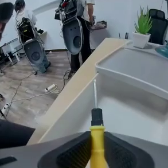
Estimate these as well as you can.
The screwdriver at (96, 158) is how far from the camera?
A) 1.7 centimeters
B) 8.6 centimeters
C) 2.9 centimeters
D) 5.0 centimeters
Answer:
B
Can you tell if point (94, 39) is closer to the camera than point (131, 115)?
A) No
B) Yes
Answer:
A
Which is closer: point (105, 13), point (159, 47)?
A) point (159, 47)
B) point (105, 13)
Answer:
A
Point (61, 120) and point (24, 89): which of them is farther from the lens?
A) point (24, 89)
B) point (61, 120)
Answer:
A
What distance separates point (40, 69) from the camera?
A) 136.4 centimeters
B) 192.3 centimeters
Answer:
B
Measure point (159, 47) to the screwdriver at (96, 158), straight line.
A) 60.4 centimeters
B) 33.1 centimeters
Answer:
B
